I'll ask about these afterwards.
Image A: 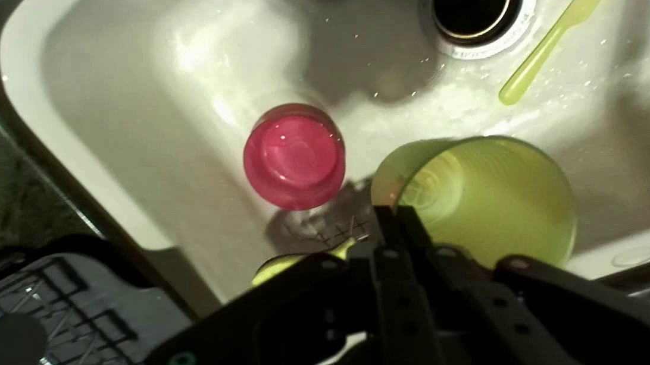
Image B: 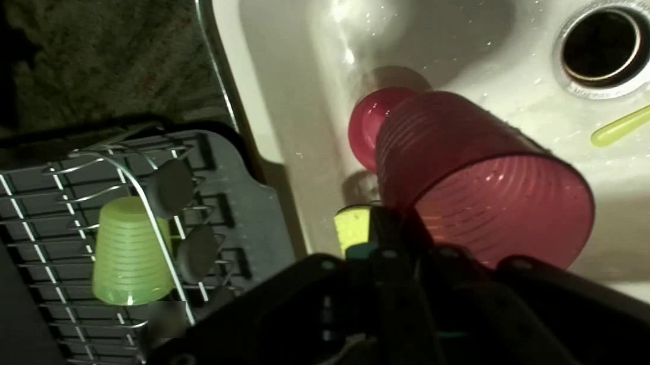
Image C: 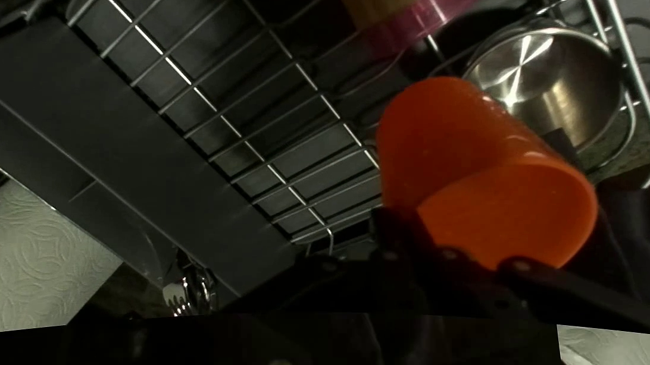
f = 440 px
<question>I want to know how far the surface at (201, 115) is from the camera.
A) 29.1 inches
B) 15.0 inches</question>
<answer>B</answer>
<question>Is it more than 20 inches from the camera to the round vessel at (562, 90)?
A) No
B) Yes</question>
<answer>A</answer>
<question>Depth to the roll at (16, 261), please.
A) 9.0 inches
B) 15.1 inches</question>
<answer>B</answer>
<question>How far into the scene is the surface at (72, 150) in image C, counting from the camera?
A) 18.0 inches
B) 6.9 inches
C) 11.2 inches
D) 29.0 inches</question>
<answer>C</answer>
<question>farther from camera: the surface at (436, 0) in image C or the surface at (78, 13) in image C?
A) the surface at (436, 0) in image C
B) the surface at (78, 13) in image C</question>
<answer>B</answer>
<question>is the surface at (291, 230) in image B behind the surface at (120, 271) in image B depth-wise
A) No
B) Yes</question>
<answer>B</answer>
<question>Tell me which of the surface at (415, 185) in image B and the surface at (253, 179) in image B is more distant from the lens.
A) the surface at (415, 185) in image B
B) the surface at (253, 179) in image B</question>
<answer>B</answer>
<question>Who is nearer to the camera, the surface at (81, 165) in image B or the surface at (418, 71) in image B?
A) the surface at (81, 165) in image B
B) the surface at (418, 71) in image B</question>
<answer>A</answer>
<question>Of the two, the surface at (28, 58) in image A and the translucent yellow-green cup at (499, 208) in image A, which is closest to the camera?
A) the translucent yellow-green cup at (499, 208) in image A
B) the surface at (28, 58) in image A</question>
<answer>A</answer>
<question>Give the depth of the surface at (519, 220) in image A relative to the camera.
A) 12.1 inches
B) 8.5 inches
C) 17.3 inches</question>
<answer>B</answer>
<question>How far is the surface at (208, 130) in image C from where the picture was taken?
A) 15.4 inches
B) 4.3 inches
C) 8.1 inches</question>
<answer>A</answer>
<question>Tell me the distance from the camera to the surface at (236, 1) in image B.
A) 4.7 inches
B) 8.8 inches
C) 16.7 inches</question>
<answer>C</answer>
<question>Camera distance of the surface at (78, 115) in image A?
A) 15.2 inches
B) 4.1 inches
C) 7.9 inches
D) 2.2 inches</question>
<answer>A</answer>
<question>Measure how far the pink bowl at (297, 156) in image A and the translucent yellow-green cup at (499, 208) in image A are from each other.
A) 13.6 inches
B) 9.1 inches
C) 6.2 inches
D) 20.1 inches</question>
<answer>A</answer>
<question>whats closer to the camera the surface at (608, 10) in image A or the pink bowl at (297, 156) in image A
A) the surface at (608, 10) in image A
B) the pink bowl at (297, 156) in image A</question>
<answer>A</answer>
